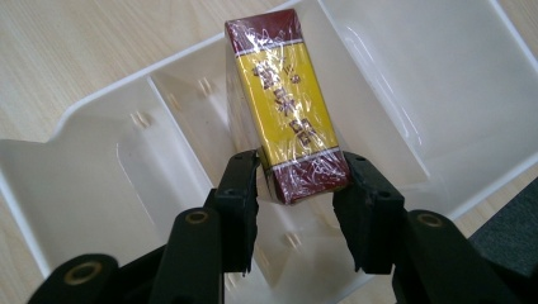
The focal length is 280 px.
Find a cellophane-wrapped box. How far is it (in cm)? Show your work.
Location: (288, 108)
Endpoints: (244, 17), (305, 196)
Size in pixels = sqrt((305 - 244)^2 + (196 - 17)^2) = 189 px
Actual size: about 5.6 cm
Distance = focal length * actual size / size in pixels = 280 * 5.6 / 189 = 8.3 cm
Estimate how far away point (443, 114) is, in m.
0.19
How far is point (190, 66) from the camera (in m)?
0.17
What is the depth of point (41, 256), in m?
0.10
